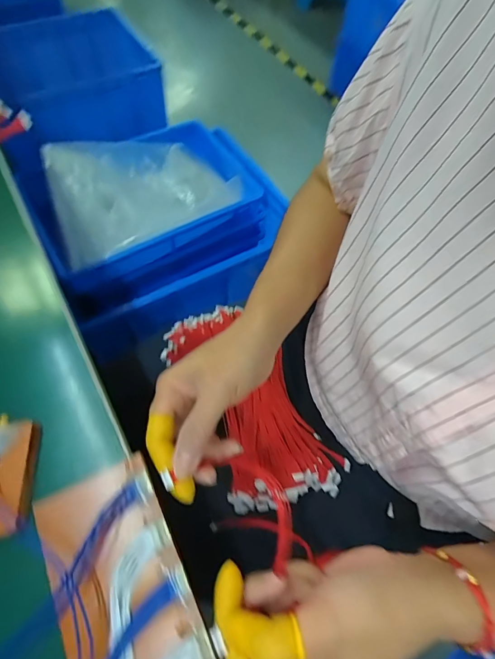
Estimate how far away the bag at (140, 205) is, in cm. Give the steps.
Edges: (51, 199), (241, 199)
True size ≈ 39.8 cm
Size in the image = 241 − 51 = 190 px
Focal length ≈ 350 px
Distance = focal length × true size ÷ size in the image = 350 × 39.8 ÷ 190 = 73.3 cm
